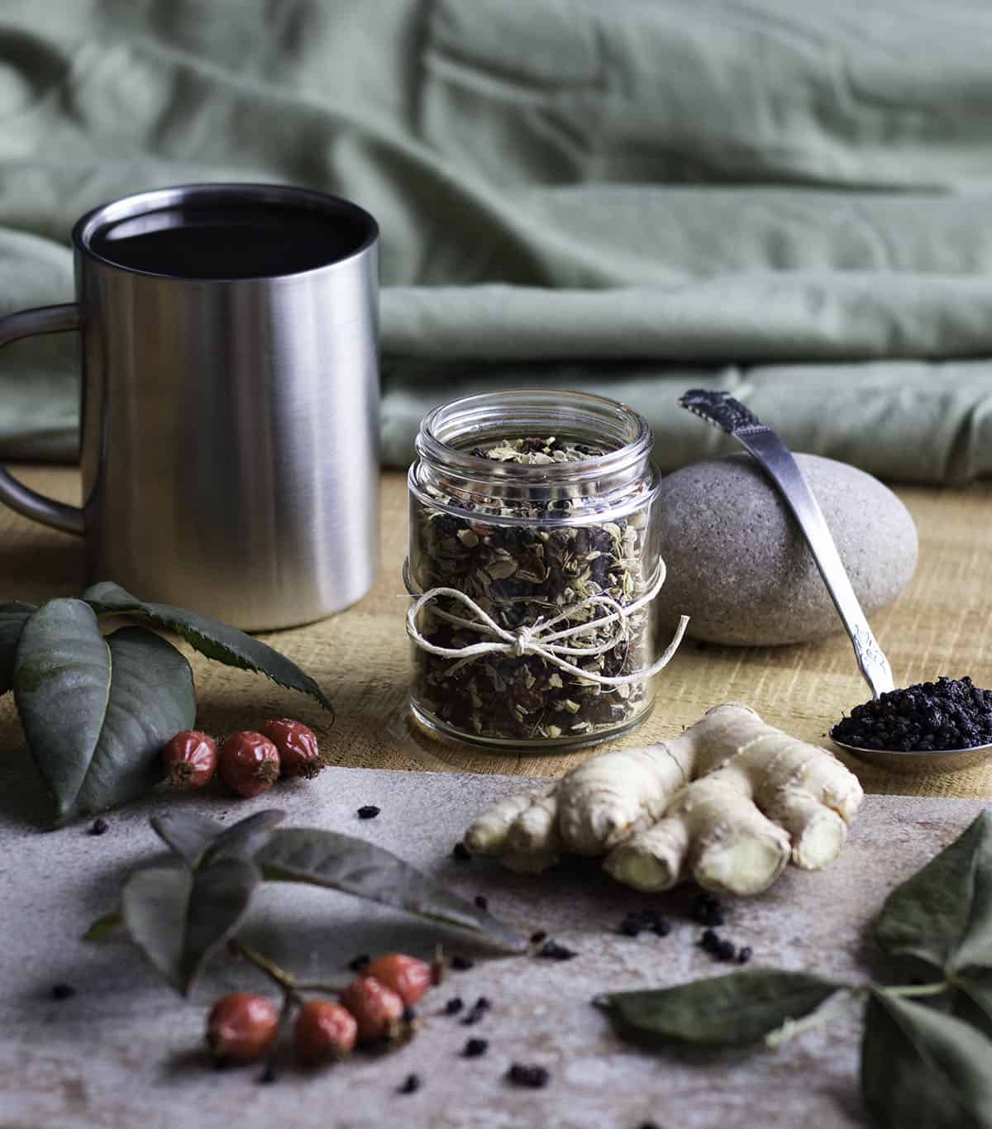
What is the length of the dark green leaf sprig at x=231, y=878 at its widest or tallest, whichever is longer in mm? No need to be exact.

Approximately 101 mm

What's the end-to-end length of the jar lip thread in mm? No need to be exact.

Approximately 65 mm

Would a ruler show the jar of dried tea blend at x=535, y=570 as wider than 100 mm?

Nope

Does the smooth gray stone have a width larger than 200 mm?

Nope

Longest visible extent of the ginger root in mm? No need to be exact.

Approximately 100 mm

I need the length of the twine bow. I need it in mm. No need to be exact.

Approximately 73 mm

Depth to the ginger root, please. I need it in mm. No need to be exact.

Approximately 644 mm

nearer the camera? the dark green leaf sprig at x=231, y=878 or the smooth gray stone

The dark green leaf sprig

